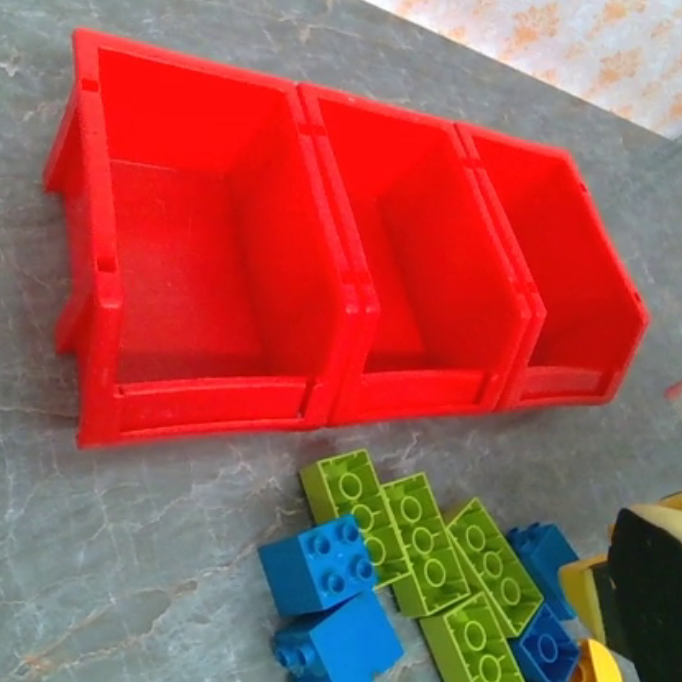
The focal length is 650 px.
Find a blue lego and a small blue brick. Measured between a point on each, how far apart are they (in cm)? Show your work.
Blue lego: pixel (543, 548), depth ≈ 36.0 cm
Small blue brick: pixel (316, 567), depth ≈ 27.5 cm
Difference in the image plane ≈ 13.4 cm
Depth difference = 36.0 − 27.5 = 8.5 cm
Distance = √(difference in the image plane² + depth difference²) = √(13.4² + 8.5²) = 15.9 cm
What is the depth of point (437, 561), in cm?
32.3
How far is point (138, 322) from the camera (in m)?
0.326
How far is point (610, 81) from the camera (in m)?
0.764
